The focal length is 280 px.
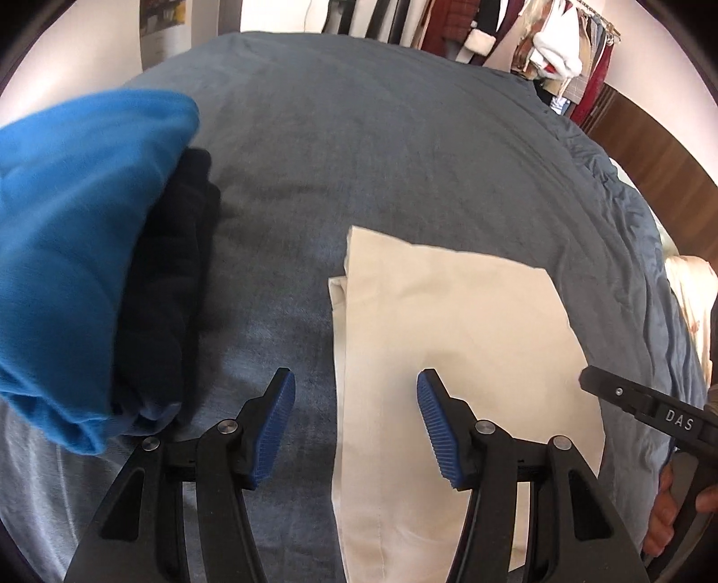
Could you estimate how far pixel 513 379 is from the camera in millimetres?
161

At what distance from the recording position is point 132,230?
0.070m

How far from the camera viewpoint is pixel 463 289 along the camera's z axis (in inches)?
7.10

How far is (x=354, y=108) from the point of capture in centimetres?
31.2

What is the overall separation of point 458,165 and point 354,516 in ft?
1.140

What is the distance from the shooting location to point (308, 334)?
0.155 meters

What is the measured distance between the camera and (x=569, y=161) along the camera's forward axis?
47.3cm

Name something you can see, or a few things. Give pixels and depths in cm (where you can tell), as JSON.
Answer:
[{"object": "clothes rack", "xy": [515, 40]}, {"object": "cream pants", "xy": [453, 342], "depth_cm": 15.8}]

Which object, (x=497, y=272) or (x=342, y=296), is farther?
(x=497, y=272)

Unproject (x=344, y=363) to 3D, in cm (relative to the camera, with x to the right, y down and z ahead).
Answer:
(-0.5, 3.0, 14.1)

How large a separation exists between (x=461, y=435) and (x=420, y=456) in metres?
0.062

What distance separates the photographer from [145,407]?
0.241ft

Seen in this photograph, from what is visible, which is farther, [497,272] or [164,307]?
[497,272]

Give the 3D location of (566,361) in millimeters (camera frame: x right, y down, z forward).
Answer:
(174, 46, 175)

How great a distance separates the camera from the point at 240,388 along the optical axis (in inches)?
5.22

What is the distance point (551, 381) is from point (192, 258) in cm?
25.3

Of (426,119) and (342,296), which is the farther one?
(426,119)
